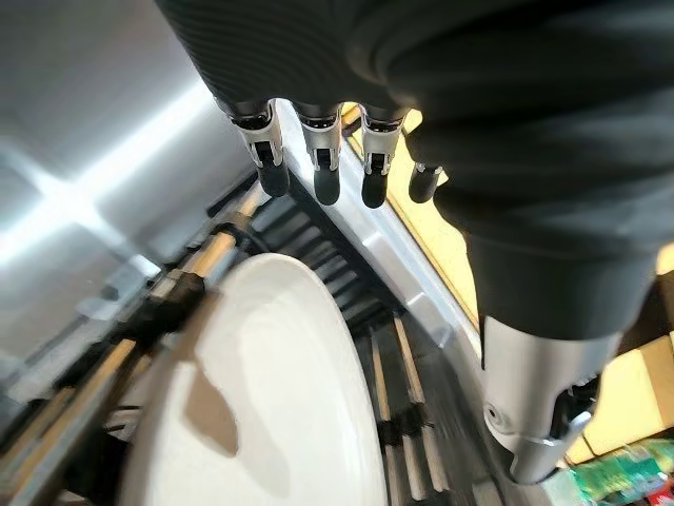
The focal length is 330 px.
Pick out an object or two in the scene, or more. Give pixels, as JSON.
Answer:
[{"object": "plate", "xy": [275, 401]}]

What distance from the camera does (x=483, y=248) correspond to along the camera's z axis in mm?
69

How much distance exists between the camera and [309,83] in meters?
0.081

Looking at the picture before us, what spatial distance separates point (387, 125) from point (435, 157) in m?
0.081

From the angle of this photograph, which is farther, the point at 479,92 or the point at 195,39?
the point at 195,39

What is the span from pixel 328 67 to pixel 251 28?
18 mm

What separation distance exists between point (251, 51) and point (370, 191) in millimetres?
114

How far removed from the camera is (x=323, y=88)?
0.271ft

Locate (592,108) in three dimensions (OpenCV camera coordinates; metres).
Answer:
(0.036, -0.024, 0.048)

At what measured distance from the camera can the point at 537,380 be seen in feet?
0.254

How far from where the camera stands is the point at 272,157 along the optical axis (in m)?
0.160

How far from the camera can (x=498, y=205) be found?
0.201 ft

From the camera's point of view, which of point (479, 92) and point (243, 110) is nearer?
point (479, 92)

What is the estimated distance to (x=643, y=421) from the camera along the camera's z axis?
0.668 metres

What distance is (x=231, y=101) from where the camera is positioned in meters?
0.097

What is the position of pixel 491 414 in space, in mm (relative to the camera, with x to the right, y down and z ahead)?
(43, 41, 96)

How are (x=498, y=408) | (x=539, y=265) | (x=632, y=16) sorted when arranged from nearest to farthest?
(x=632, y=16)
(x=539, y=265)
(x=498, y=408)

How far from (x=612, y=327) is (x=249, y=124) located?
0.424 ft
